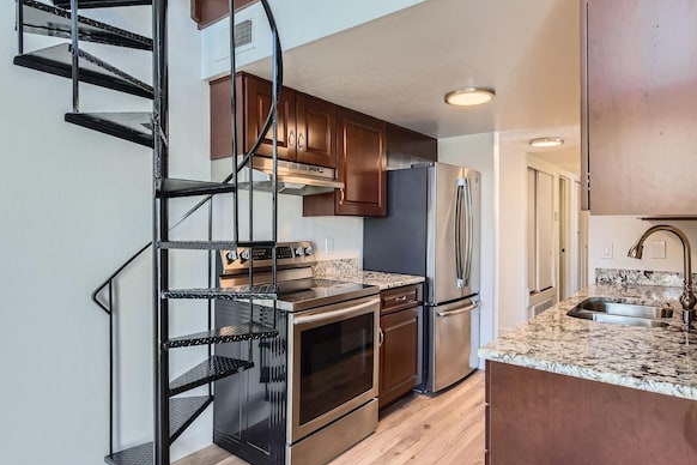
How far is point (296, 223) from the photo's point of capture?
311cm

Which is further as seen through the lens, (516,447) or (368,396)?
(368,396)

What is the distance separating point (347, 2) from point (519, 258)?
372cm

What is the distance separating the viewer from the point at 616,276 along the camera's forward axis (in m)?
2.73

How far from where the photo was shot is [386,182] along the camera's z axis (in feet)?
11.5

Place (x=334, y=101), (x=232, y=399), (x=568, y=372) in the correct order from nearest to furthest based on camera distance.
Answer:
(x=568, y=372) < (x=232, y=399) < (x=334, y=101)

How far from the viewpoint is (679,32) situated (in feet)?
3.77

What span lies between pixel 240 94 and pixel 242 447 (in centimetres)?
207

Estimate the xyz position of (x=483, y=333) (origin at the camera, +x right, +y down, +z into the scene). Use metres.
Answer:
(1.27, 0.95, 3.84)

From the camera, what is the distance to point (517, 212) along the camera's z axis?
470cm

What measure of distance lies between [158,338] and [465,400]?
2.43 metres

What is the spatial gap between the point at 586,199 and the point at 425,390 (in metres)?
2.41

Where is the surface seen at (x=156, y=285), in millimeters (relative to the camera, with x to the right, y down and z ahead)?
(-766, 213, 1652)

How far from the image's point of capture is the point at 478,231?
375 cm

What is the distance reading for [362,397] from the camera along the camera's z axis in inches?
103

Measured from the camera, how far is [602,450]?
116 cm

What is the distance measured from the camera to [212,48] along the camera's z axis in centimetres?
246

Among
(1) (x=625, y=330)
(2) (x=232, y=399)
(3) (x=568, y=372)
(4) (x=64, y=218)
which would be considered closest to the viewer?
(3) (x=568, y=372)

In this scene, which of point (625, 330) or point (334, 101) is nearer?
point (625, 330)

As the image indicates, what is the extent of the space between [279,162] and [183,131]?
1.94 ft

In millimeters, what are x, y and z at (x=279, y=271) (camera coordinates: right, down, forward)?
(-476, 270, 2862)

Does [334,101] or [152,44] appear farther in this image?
[334,101]

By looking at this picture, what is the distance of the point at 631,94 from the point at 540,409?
3.25 feet
